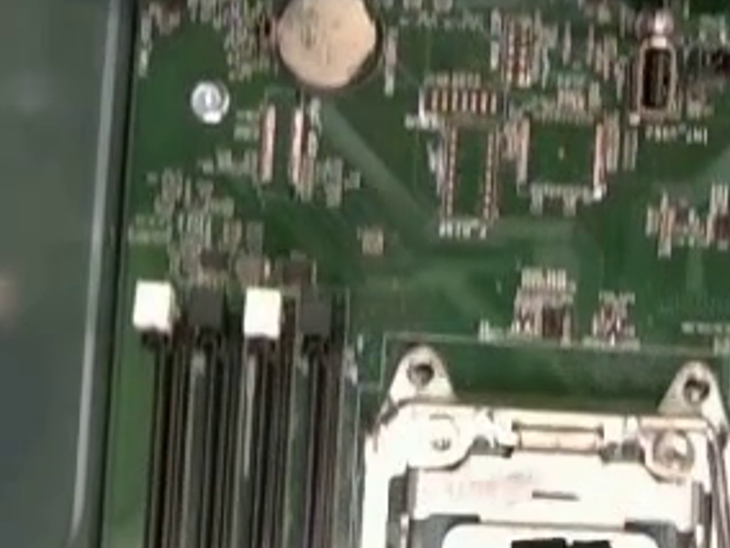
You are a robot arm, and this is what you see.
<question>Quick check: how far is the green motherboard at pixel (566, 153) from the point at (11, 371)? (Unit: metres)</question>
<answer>My estimate is 0.109 metres.</answer>
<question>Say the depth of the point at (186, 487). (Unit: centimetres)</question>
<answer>It's about 21.6 centimetres away.</answer>
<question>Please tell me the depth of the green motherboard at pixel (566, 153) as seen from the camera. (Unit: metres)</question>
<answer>About 0.204 metres.</answer>
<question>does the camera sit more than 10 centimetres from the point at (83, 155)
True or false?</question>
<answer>True.</answer>
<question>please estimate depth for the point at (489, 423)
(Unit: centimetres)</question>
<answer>Roughly 20.4 centimetres.</answer>
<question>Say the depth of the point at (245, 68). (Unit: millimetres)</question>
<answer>The camera is 210 millimetres from the point at (245, 68).</answer>
